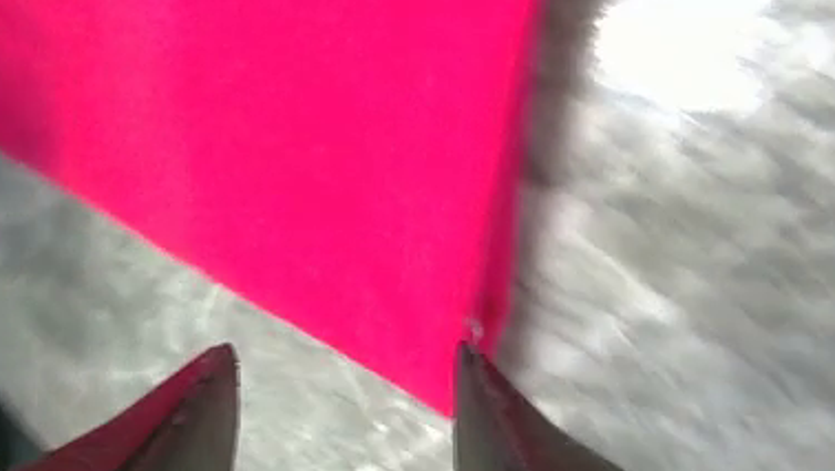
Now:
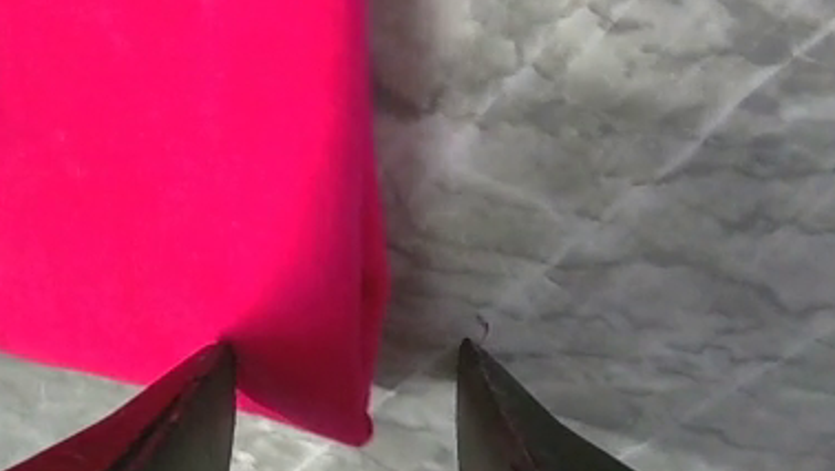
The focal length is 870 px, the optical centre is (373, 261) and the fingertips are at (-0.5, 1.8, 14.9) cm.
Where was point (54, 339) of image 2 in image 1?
[274, 296]
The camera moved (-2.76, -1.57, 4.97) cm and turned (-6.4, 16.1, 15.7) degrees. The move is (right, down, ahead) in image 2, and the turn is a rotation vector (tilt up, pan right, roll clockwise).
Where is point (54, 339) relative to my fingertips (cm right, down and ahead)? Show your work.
Same point in image 1: (274, 296)
Lens distortion: small
Without the rotation = (274, 296) rotated by (6.4, -16.1, -15.7) degrees = (15, 261)
Parallax in y = 261 - 339 = -78 px
Pixels from centre = 261 - 261 = 0 px
Depth = (focal length * move down - pixels from centre * move ahead) / parallax = (870 * (-1.57) - 0 * 4.97) / (-78) = (-1365.9 - 0) / (-78) = -1365.9 / (-78) = 17.5 cm
Right of the camera = (x - centre x) * depth / focal length = (54 - 373) * 17.5 / 870 = -6.4 cm
Down from the camera = (y - centre y) * depth / focal length = (339 - 261) * 17.5 / 870 = 1.6 cm
Offset = (right, down, depth) - fingertips = (-6.4, 1.6, 17.5) - (-0.5, 1.8, 14.9) = (-5.9, -0.2, 2.6) cm
Between the fingers? no
